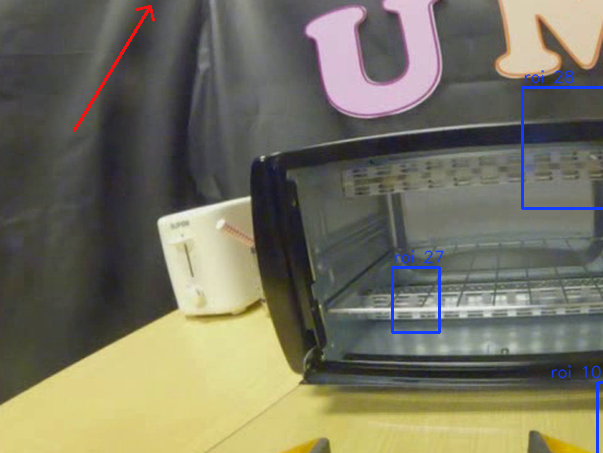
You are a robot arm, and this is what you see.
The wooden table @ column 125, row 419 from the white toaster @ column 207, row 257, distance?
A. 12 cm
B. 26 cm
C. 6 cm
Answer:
B
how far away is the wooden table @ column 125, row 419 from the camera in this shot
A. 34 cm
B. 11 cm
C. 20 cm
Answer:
A
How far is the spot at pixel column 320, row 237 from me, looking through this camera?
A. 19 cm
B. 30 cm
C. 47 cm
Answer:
B
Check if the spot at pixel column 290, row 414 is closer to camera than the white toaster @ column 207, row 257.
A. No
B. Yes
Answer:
B
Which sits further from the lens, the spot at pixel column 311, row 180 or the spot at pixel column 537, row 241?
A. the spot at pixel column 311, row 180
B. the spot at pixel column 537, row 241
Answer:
B
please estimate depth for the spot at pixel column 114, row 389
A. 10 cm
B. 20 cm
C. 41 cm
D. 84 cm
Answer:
C
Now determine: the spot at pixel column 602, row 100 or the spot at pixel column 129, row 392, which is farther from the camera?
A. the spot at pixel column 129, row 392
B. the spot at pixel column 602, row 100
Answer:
B
